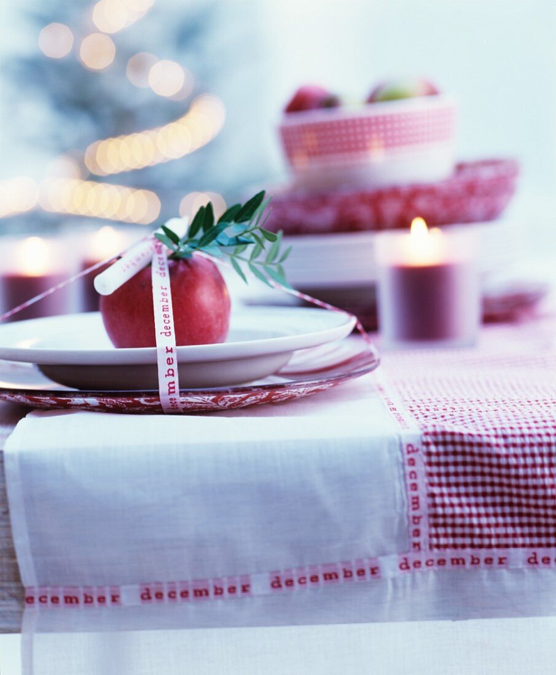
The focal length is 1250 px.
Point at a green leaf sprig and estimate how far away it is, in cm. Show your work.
Position in the image: (233, 240)
Endpoints: (163, 225), (290, 251)
Size in pixels = √((290 − 163)² + (251 − 225)²) = 130 px
Real size ≈ 8.8 cm
Depth = focal length × real size / size in pixels = 1250 × 8.8 / 130 = 84.6 cm
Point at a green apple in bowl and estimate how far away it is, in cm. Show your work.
Position in the image: (402, 89)
Endpoints: (368, 94), (434, 86)
Size in pixels = √((434 − 368)² + (94 − 86)²) = 66 px
Real size ≈ 6.1 cm
Depth = focal length × real size / size in pixels = 1250 × 6.1 / 66 = 115.5 cm
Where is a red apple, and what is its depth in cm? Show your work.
Position in the image: (187, 304)
Endpoints: (102, 319), (228, 295)
Size in pixels = √((228 − 102)² + (319 − 295)²) = 128 px
Real size ≈ 8.6 cm
Depth = focal length × real size / size in pixels = 1250 × 8.6 / 128 = 84.0 cm
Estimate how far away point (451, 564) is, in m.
0.749
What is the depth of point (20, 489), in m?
0.740
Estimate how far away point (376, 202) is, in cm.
111.4
